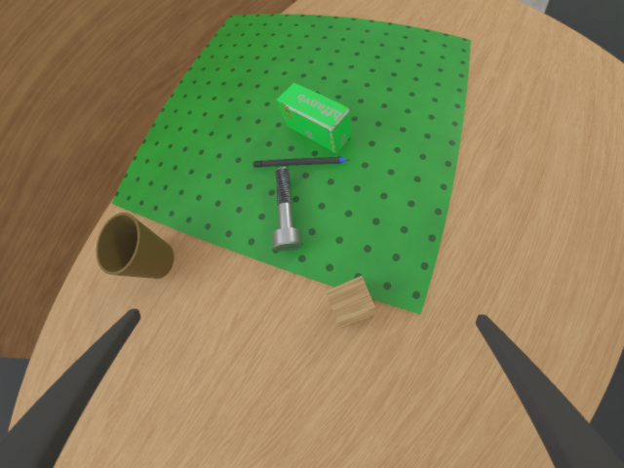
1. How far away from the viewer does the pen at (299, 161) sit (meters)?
Approximately 0.348m.
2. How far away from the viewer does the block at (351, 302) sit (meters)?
Approximately 0.265m.
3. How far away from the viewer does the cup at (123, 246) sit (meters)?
Approximately 0.321m.
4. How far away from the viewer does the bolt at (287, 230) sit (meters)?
Approximately 0.301m.
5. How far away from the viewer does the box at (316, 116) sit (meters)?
Approximately 0.308m.
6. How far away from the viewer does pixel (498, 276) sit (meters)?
Approximately 0.280m.
